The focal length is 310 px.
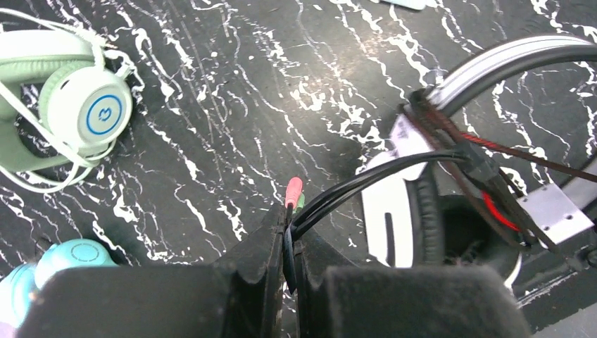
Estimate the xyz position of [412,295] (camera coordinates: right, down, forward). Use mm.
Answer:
(12, 13, 32)

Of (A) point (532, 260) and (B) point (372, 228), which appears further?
(A) point (532, 260)

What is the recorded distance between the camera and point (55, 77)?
1.049 ft

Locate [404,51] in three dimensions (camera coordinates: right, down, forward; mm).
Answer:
(138, -149, 375)

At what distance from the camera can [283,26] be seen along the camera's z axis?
0.381 meters

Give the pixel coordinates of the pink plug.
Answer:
(293, 191)

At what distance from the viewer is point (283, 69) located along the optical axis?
39.0cm

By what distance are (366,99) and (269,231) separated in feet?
1.060

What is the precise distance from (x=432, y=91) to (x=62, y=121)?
1.186 ft

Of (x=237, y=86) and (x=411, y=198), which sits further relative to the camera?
(x=237, y=86)

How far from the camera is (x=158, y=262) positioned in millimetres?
454

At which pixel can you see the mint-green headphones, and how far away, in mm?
(84, 113), 334 mm

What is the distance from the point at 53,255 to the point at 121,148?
0.164 metres

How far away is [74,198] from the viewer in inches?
17.52

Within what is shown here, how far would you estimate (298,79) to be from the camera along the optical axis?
0.391 meters

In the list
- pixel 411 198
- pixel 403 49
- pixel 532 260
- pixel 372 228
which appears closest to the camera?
pixel 411 198

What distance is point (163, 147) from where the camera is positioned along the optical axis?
42.1cm

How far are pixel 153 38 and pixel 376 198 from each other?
0.354m

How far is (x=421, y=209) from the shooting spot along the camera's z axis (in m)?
0.212
